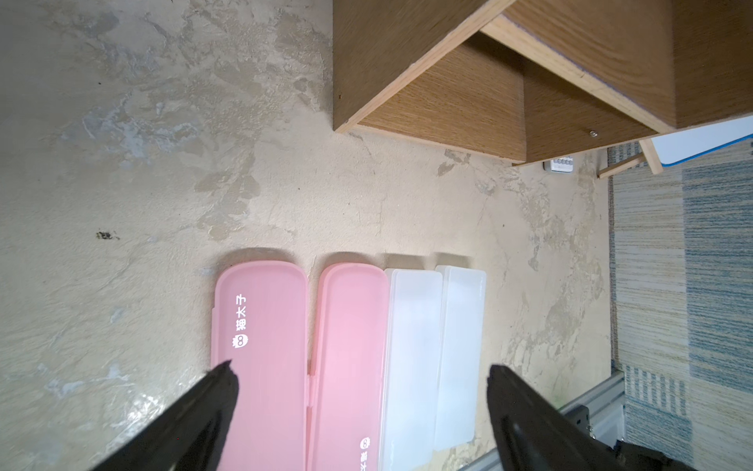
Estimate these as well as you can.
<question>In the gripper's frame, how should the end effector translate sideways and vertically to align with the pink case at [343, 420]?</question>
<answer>The gripper should go 2.2 centimeters left and 17.5 centimeters down.</answer>
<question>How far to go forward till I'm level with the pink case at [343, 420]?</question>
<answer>Around 8.3 centimeters to go.</answer>
